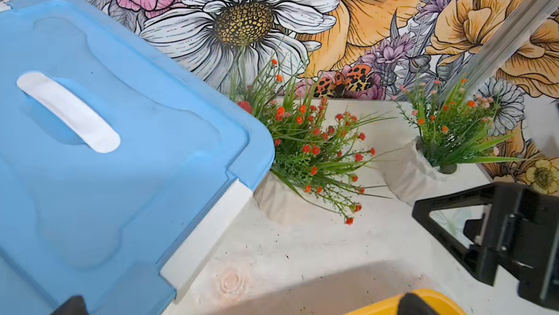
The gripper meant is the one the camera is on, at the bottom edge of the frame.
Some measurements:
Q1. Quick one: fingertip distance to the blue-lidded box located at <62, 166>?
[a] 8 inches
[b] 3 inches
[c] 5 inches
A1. a

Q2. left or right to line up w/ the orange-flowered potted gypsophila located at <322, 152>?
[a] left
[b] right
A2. b

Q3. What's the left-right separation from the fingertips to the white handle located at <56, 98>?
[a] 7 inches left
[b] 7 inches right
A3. a

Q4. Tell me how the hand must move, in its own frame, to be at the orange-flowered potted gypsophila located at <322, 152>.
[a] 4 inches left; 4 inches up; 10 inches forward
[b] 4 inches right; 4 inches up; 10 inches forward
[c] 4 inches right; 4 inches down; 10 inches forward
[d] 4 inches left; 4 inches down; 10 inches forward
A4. c

